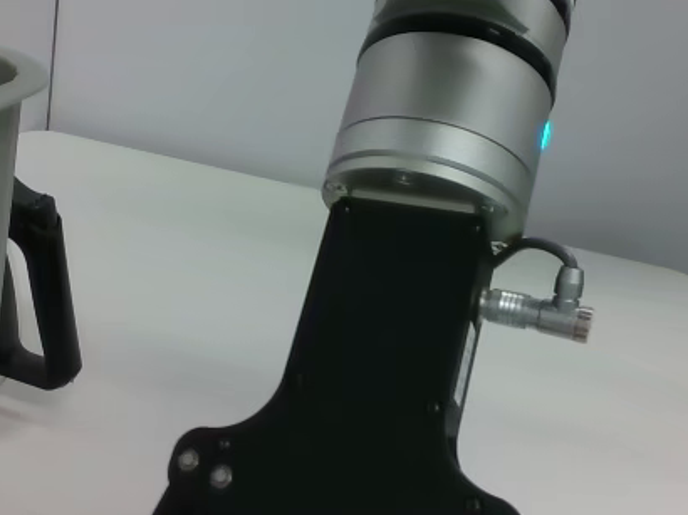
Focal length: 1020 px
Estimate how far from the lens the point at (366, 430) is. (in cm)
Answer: The distance from the camera to the point at (366, 430) comes out to 23.4 centimetres.
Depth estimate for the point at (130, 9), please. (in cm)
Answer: The image puts the point at (130, 9) at a depth of 86.3 centimetres.
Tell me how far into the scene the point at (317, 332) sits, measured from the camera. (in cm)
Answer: The image puts the point at (317, 332) at a depth of 24.7 centimetres.
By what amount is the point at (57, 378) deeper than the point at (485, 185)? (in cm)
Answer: From the camera, the point at (57, 378) is more distant than the point at (485, 185) by 21.1 centimetres.
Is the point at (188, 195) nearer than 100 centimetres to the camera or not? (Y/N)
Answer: Y
